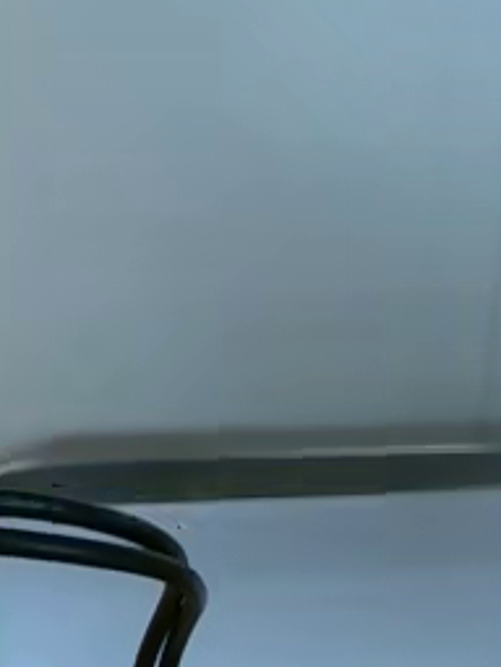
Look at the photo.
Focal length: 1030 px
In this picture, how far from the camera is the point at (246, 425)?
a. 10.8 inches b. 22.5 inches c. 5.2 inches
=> a. 10.8 inches
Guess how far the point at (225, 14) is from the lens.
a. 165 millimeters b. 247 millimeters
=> b. 247 millimeters
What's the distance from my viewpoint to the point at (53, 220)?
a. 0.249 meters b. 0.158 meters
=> a. 0.249 meters
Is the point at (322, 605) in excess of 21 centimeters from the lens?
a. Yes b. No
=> a. Yes
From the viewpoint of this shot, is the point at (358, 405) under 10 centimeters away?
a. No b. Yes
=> a. No
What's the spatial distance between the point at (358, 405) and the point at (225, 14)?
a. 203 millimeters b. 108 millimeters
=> b. 108 millimeters
